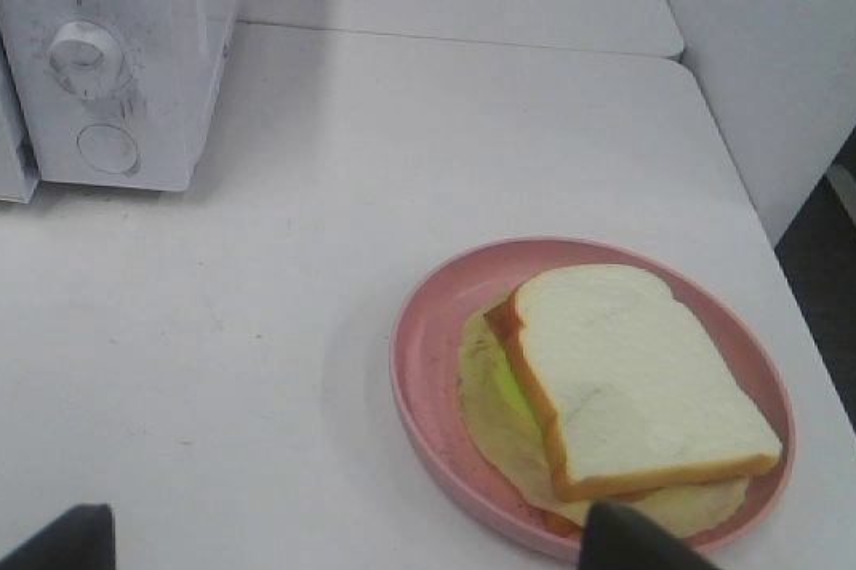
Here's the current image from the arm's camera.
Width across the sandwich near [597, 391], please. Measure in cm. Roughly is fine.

13 cm

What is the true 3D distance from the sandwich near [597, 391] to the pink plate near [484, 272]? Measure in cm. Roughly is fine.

Around 12 cm.

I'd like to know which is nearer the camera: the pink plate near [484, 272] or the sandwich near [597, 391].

That's the sandwich.

